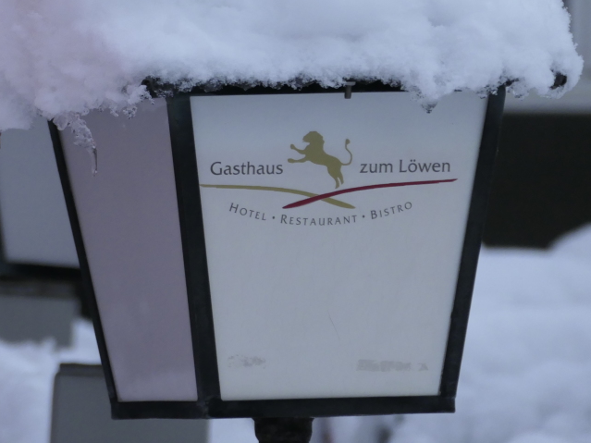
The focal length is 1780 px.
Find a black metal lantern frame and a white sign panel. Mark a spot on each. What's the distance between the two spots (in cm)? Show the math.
Black metal lantern frame: pixel (201, 283), depth ≈ 121.3 cm
White sign panel: pixel (332, 238), depth ≈ 121.3 cm
Difference across the image ≈ 9.5 cm
Depth difference = 121.3 - 121.3 = 0.0 cm
Total distance = √(difference across the image² + depth difference²) = √(9.5² + 0.0²) = 9.5 cm
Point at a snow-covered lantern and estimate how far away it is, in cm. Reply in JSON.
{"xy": [262, 99], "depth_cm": 119.3}
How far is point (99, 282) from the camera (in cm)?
127.9
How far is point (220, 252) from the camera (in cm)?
121.3
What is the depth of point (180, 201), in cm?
120.1
